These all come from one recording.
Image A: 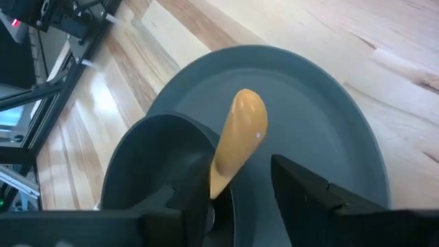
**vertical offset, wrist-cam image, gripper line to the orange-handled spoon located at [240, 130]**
up 2.7 centimetres

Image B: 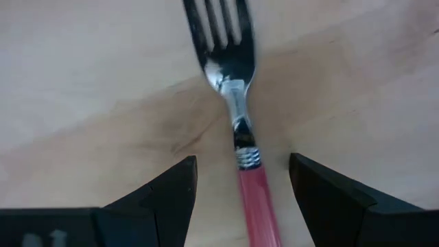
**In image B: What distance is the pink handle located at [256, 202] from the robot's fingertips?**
about 2.0 centimetres

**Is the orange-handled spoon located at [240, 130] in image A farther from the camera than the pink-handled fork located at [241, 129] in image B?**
nope

